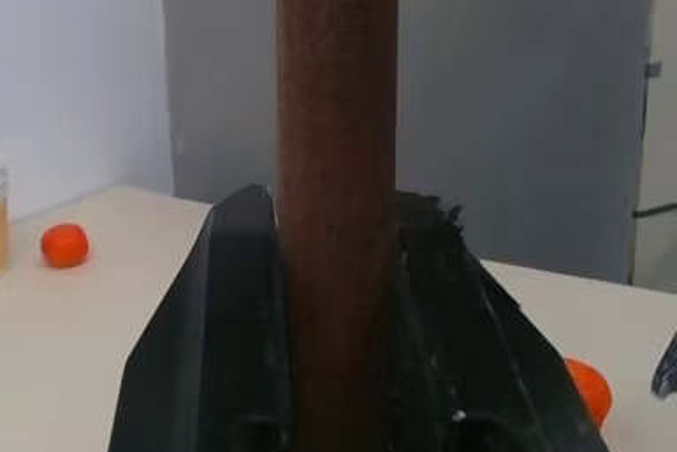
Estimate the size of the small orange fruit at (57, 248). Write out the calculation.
True span ≈ 4.1 cm
Endpoints: (42, 253), (86, 239)
Apparent span = √((86 − 42)² + (253 − 239)²) = 46 px
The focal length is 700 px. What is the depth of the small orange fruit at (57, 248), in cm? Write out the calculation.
Depth = focal length × true span ÷ apparent span = 700 × 4.1 ÷ 46 = 62.4 cm
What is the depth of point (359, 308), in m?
0.068
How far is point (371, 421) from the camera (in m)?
0.070
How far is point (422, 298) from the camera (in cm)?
6.4
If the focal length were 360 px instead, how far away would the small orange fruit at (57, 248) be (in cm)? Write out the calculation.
Depth = focal length × true span ÷ apparent span = 360 × 4.1 ÷ 46 = 32.1 cm
